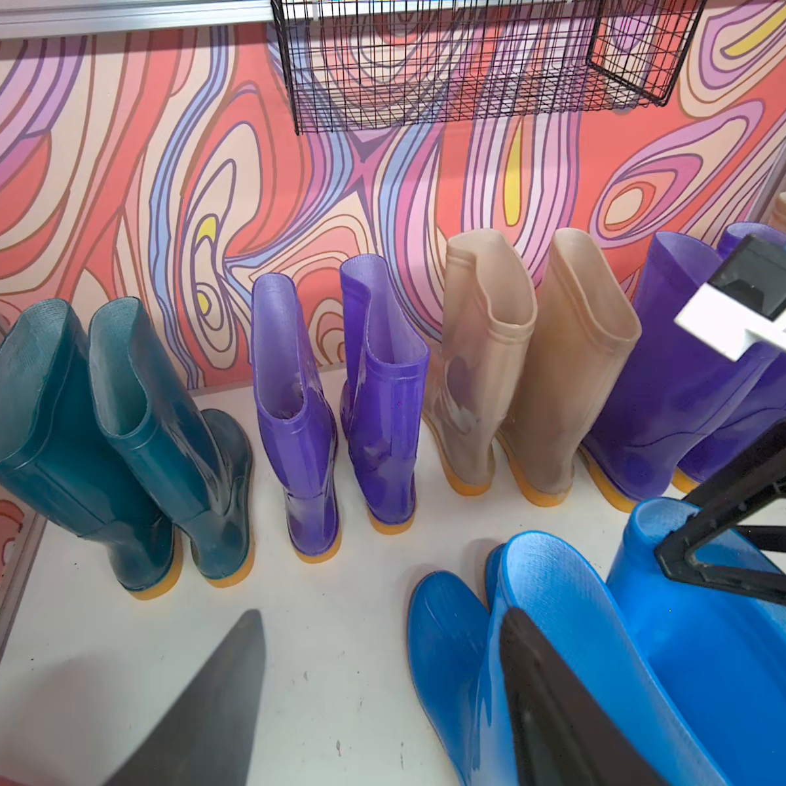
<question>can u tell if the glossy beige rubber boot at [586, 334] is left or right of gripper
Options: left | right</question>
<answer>right</answer>
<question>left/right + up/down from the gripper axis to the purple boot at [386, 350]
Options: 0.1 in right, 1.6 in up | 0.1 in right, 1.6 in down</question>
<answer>0.1 in right, 1.6 in down</answer>
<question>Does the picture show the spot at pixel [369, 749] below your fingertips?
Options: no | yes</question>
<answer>yes</answer>
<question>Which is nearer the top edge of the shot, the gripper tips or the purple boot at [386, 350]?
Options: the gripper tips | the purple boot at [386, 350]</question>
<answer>the purple boot at [386, 350]</answer>
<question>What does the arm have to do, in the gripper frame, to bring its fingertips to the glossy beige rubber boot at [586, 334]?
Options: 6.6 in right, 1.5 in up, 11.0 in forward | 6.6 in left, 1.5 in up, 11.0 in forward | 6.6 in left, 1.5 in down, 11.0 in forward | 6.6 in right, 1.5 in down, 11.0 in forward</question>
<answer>6.6 in right, 1.5 in down, 11.0 in forward</answer>
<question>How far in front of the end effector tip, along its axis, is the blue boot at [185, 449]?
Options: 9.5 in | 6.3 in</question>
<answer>9.5 in</answer>
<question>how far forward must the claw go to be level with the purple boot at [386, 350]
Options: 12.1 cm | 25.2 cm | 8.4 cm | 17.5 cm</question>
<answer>25.2 cm</answer>
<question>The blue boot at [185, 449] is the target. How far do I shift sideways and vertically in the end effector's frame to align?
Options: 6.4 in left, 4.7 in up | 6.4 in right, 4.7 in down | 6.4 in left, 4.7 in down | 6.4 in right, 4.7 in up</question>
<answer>6.4 in left, 4.7 in down</answer>
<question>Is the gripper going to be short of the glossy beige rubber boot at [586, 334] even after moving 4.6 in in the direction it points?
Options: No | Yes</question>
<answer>Yes</answer>
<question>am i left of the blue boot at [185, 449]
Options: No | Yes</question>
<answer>No</answer>
